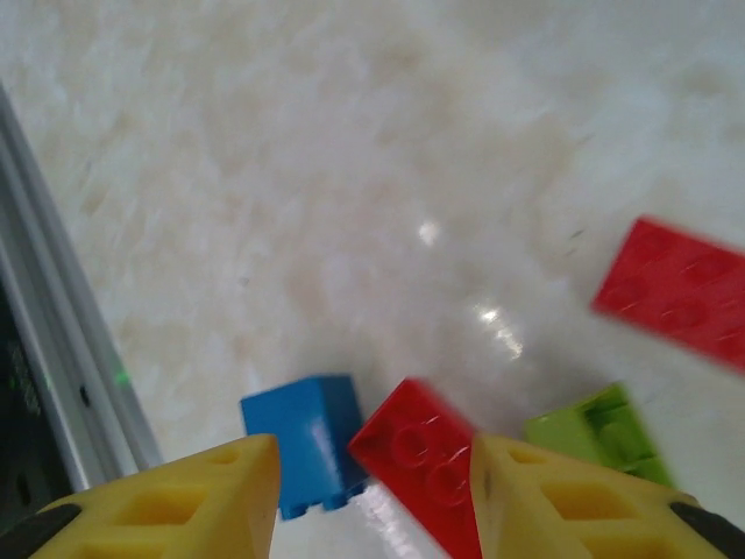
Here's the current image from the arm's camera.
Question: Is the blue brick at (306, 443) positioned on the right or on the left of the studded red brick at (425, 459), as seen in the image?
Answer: Left.

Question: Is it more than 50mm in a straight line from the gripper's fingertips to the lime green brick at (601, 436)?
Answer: Yes.

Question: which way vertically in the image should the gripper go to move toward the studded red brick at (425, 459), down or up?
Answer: Down.

